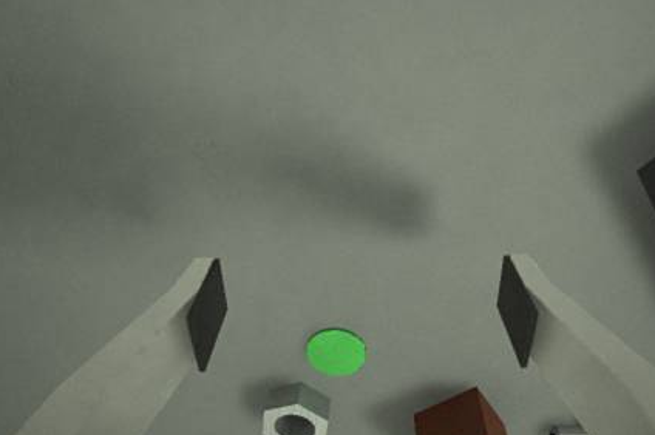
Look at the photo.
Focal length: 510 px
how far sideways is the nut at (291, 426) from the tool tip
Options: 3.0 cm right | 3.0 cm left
3.0 cm left
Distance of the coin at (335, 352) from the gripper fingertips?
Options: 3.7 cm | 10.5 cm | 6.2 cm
6.2 cm
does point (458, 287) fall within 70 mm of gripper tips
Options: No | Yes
Yes
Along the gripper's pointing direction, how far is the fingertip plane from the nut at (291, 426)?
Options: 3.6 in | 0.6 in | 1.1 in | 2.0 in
1.1 in
